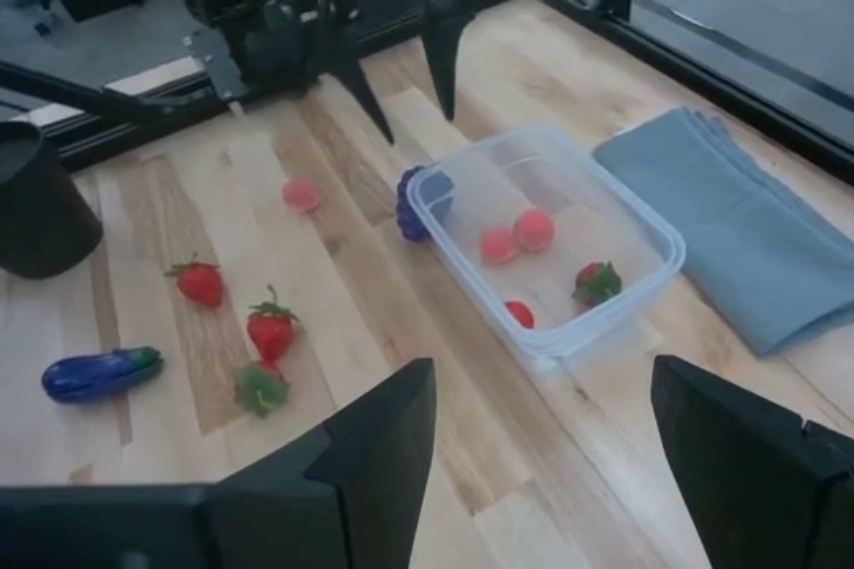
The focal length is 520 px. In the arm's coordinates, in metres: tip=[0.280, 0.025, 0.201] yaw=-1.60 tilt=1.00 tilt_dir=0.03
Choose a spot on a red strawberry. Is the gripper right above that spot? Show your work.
Red strawberry: at (598, 282)
Spot straight below the gripper: (552, 556)
Gap right in the image ≈ 0.042 m
Gap up in the image ≈ 0.168 m
Image right, in the arm's axes = (cos(yaw), sin(yaw)) = (cos(-1.60), sin(-1.60)) = (-0.029, -1.000)
Image up, in the arm's axes = (-sin(yaw), cos(yaw)) = (1.000, -0.029)
Move = gap right × image right + gap up × image up = 0.042 × (-0.029, -1.000) + 0.168 × (1.000, -0.029) = (0.167, -0.047) m
New position = tip + move = (0.280, 0.025) + (0.167, -0.047) = (0.447, -0.022) m
Distance to move = √(0.167² + (-0.047)²) = 0.173 m
Lined up (within 0.02 m)? 0.173 ≥ 0.02, so no
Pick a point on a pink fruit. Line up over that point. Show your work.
Pink fruit: at (535, 226)
Spot straight below the gripper: (552, 556)
Gap right in the image ≈ 0.000 m
Gap up in the image ≈ 0.234 m
Image right, in the arm's axes = (cos(yaw), sin(yaw)) = (cos(-1.60), sin(-1.60)) = (-0.029, -1.000)
Image up, in the arm's axes = (-sin(yaw), cos(yaw)) = (1.000, -0.029)
Move = gap right × image right + gap up × image up = 0.000 × (-0.029, -1.000) + 0.234 × (1.000, -0.029) = (0.234, -0.007) m
New position = tip + move = (0.280, 0.025) + (0.234, -0.007) = (0.514, 0.018) m
Distance to move = √(0.234² + (-0.007)²) = 0.234 m
Lined up before the move (within 0.02 m)? 0.234 ≥ 0.02, so no
